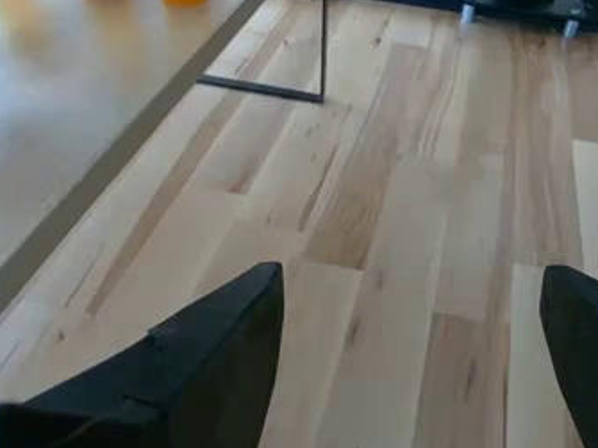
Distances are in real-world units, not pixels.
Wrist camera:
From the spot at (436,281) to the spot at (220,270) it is 12.9 cm.
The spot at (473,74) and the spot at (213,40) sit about 32.1 cm from each other.
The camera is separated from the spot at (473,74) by 50.3 cm.
